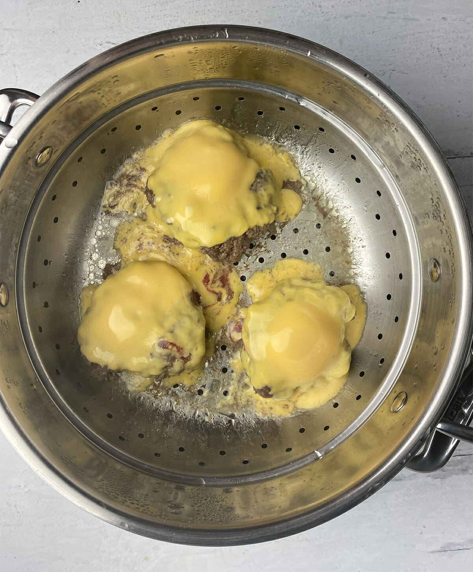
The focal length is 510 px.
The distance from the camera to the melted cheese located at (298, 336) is 298 mm.
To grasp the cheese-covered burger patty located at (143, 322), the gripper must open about 72 mm.
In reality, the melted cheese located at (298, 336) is 69 mm wide.
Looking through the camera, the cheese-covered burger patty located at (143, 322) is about 298 mm away.
